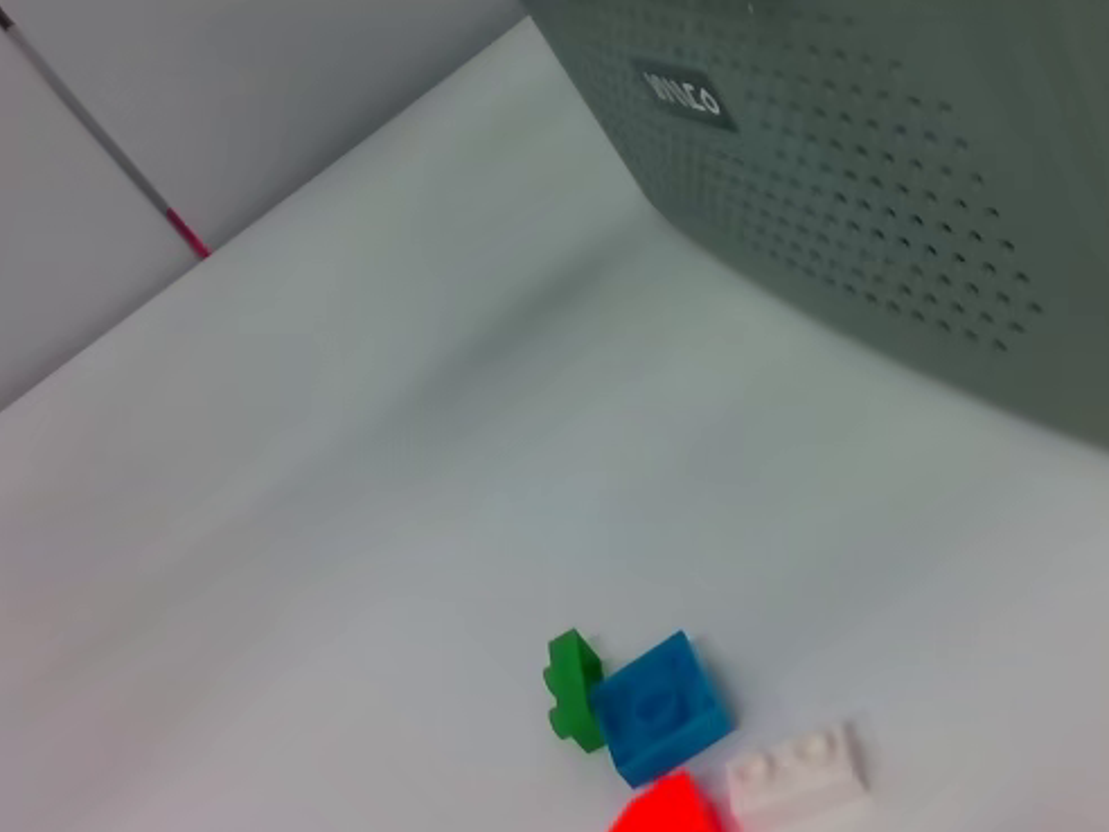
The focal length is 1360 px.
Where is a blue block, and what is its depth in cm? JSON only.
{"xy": [661, 713], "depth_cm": 36.6}
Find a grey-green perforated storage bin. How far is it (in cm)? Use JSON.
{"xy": [968, 73], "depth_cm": 28.2}
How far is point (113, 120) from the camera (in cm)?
79.8
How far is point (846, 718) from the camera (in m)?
0.35
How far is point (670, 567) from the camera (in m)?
0.42
